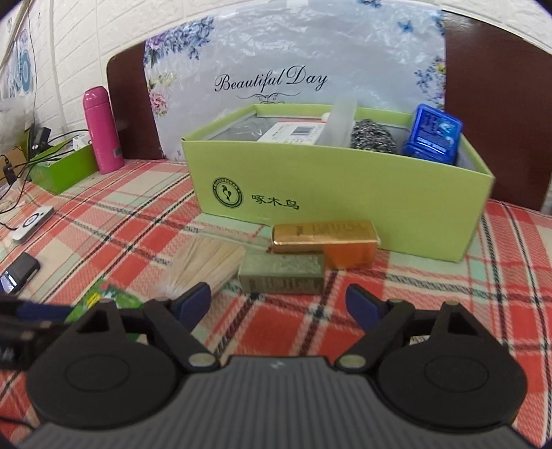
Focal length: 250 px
Input: Camera distance of the spot at (345, 46)?
Output: 9.9 inches
Input: Please tell me the depth of the spot at (257, 342) as seen from the camera.
Output: 6.0 inches
Input: Depth-wise, how much farther is the spot at (462, 80) than the spot at (426, 173)?
Output: 2.3 inches
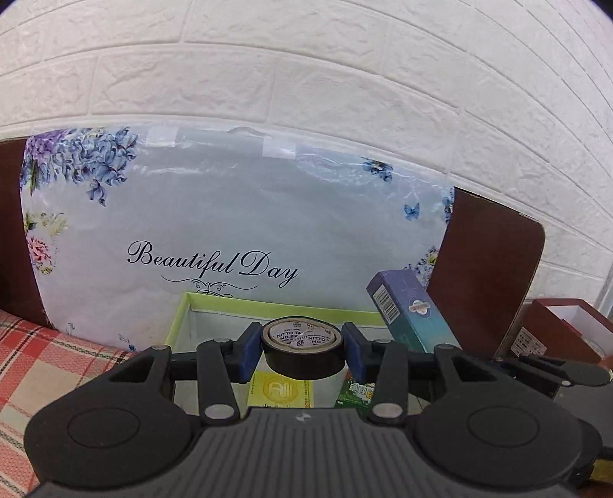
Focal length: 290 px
Input: Camera distance of the spot at (492, 194)?
Output: 11.5 inches
Input: Please tell me the depth of the spot at (449, 166) as seen from the camera.
Output: 10.8 inches
Input: Depth-wise, how much farther is the spot at (524, 284) than the spot at (254, 346)?
Output: 8.2 inches
